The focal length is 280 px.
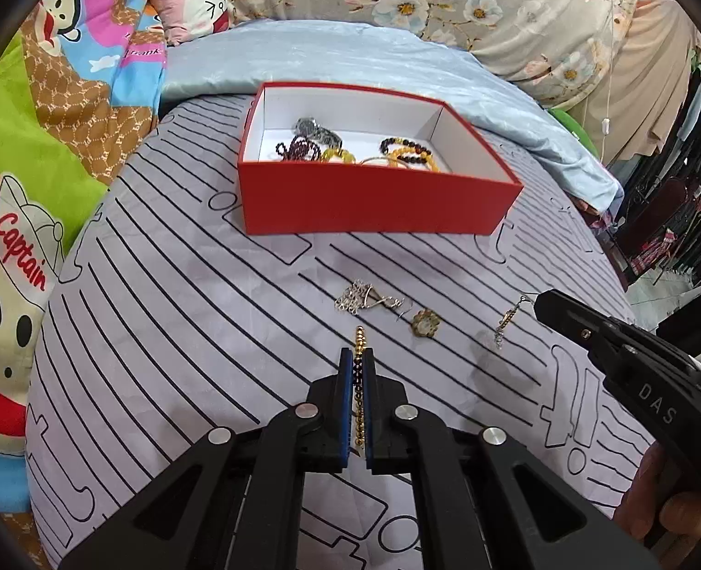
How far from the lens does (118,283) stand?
0.521ft

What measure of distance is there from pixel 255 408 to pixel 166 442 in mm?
61

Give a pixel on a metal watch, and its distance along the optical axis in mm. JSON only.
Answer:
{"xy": [315, 128], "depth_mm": 287}

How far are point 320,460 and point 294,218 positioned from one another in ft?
0.553

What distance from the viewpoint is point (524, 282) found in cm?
23.4

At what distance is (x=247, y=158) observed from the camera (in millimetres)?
184

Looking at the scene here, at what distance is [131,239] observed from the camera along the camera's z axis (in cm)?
18.0

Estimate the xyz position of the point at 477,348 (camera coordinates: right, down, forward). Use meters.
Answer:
(0.092, 0.046, 0.188)

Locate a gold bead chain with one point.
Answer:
[359,342]

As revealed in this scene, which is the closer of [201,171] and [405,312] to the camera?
[405,312]

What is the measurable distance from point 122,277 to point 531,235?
400 mm

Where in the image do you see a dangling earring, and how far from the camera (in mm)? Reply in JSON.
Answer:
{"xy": [506, 322], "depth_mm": 201}

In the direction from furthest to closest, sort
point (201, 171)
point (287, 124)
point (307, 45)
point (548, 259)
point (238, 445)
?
point (307, 45) > point (287, 124) > point (548, 259) > point (201, 171) > point (238, 445)

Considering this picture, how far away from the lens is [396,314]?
7.60 inches

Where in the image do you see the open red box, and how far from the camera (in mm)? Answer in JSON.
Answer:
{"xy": [380, 204], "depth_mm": 201}

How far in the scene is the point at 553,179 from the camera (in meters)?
0.404

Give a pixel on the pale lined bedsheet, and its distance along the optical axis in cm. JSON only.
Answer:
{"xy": [173, 305], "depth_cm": 16.3}

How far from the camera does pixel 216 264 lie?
0.612 feet

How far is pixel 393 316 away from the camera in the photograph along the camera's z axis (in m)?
0.191

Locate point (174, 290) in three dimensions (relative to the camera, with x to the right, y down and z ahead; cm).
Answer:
(-12.2, 0.4, 16.9)

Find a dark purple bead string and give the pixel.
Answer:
(297, 150)

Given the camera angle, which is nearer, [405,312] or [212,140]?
[405,312]

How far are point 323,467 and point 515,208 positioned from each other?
34.4 centimetres
